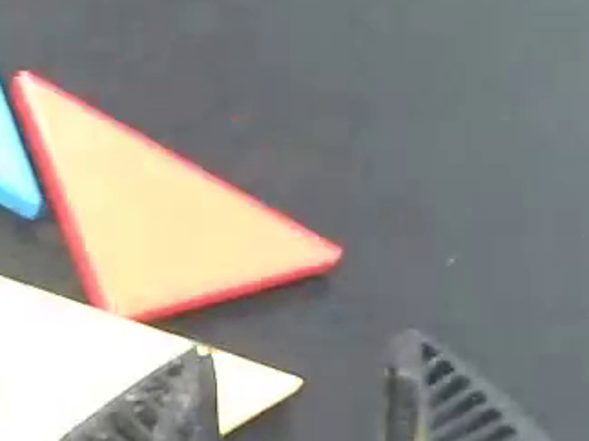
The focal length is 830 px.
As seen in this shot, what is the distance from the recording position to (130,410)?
0.111 metres

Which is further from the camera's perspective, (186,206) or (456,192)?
(456,192)

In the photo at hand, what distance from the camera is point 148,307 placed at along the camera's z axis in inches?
7.42

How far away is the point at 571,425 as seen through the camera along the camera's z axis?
24.1 cm

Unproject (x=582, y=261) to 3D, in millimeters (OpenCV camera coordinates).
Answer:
(96, 14, 277)

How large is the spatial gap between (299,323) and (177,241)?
3.9cm

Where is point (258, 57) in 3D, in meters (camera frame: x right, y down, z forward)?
(-0.011, -0.049, 0.250)

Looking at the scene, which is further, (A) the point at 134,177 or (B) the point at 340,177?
(B) the point at 340,177

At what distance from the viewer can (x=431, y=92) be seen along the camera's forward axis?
0.280 metres

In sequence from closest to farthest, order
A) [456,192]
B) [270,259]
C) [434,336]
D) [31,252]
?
[31,252] < [270,259] < [434,336] < [456,192]

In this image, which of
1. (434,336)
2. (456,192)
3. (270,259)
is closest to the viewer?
(270,259)

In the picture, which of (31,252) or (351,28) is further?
(351,28)

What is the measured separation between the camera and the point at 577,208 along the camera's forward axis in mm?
288

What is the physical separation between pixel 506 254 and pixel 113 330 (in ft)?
0.436

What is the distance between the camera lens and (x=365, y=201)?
9.59 inches

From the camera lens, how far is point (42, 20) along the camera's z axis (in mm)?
219

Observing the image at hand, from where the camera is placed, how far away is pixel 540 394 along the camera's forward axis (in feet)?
0.791

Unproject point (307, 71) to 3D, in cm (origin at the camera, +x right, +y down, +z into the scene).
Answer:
(0.4, -4.6, 25.7)

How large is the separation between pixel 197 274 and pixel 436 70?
0.433 ft

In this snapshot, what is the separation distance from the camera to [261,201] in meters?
0.225

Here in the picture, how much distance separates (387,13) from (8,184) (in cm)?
15.5

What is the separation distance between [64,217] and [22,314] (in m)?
0.027
